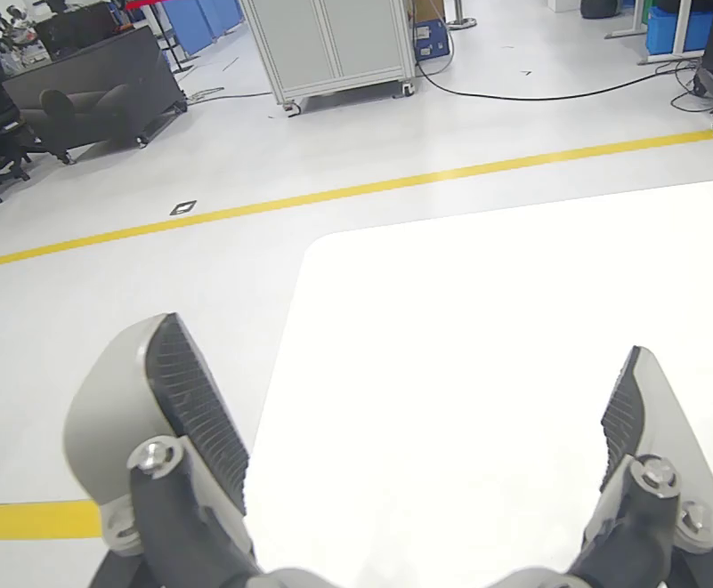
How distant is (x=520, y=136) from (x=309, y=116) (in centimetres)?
152.5

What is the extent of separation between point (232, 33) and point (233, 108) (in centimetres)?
338.6

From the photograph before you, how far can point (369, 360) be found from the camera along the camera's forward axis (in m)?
0.34

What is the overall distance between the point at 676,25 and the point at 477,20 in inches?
83.14

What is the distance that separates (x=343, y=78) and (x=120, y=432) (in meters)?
3.24

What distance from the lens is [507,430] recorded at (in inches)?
10.45

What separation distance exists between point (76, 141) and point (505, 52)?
3200 mm

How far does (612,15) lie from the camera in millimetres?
3345

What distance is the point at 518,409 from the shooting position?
0.897 ft

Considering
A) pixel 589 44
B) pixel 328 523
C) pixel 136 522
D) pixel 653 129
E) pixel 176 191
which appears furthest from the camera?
pixel 589 44

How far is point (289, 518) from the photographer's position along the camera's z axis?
0.27 meters

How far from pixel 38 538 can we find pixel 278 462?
1.24 metres

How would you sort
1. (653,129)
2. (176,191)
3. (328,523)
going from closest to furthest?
(328,523) → (653,129) → (176,191)

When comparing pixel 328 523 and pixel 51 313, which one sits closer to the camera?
pixel 328 523

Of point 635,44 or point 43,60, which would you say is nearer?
point 635,44

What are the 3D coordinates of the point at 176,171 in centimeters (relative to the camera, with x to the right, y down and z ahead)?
(-110.1, -75.4, 286.4)

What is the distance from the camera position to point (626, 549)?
0.06 meters

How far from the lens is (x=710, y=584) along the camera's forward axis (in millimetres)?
61

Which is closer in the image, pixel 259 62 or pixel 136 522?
pixel 136 522

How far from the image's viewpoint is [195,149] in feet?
10.11

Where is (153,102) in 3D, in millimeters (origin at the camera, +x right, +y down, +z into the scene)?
(-1518, -1436, 3521)

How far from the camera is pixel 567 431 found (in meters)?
0.25

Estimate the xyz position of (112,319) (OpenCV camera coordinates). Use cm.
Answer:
(-95.7, 10.5, 180.8)
